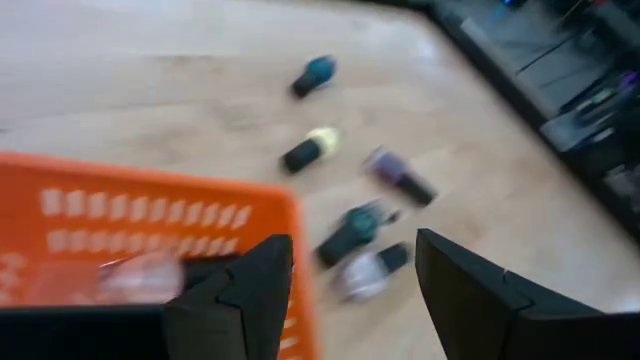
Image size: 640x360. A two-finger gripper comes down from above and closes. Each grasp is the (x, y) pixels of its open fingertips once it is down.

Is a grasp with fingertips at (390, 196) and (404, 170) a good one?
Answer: Yes

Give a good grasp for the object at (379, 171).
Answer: [[363, 143], [439, 215]]

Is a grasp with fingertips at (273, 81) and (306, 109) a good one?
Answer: No

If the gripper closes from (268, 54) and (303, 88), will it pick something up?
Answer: No

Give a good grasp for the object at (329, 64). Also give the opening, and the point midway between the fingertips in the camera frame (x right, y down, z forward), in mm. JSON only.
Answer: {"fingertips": [[290, 64], [327, 96]], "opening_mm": 46, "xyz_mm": [-13, -95, 297]}

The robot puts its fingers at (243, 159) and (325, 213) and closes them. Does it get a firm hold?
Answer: No

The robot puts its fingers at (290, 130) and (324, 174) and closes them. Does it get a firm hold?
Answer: Yes

